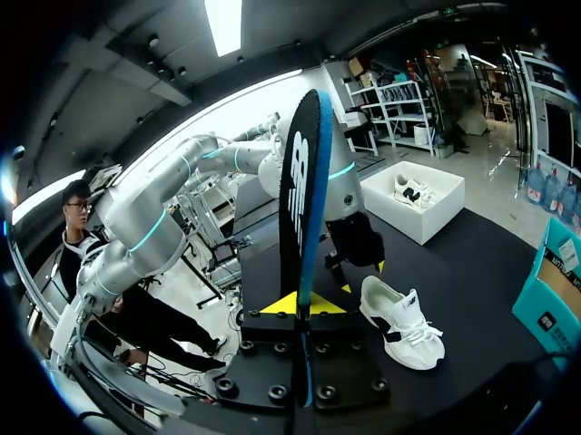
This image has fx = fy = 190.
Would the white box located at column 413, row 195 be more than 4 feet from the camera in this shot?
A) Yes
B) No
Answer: B
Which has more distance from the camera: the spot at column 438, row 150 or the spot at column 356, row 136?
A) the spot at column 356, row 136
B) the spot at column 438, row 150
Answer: A
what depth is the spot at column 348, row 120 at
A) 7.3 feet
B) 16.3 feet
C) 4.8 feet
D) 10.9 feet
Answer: D
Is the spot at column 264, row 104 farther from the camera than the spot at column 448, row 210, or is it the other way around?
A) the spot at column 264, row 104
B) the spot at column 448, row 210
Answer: A
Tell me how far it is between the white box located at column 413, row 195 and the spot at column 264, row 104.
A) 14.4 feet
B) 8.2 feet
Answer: A
